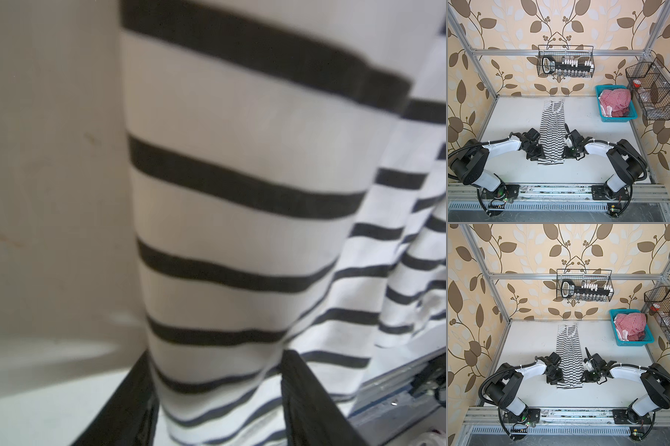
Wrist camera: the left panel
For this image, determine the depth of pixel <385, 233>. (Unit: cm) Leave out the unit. 9.0
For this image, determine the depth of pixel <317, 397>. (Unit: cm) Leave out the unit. 6.9
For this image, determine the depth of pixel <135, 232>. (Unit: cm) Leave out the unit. 6.9
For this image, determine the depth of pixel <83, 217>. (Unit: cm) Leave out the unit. 6.1
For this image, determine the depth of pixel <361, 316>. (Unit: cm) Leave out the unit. 10.9
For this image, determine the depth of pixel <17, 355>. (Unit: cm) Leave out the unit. 7.6
